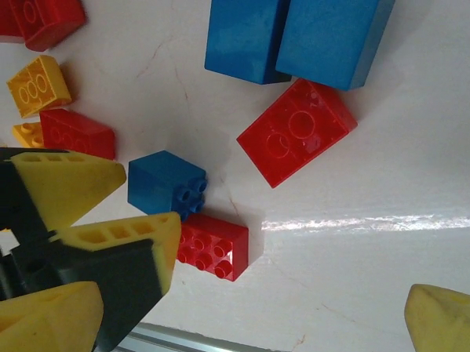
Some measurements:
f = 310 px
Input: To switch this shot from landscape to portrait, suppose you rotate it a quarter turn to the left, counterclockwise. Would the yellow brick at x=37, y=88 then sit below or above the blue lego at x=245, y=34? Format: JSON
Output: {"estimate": "below"}
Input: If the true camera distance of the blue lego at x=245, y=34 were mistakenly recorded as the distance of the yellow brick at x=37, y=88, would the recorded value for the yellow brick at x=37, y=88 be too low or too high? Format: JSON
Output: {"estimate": "too low"}
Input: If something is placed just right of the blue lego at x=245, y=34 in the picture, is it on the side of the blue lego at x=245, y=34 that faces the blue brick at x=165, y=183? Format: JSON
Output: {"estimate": "no"}
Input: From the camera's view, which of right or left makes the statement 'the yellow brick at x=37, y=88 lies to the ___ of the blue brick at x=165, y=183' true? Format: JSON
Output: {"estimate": "left"}
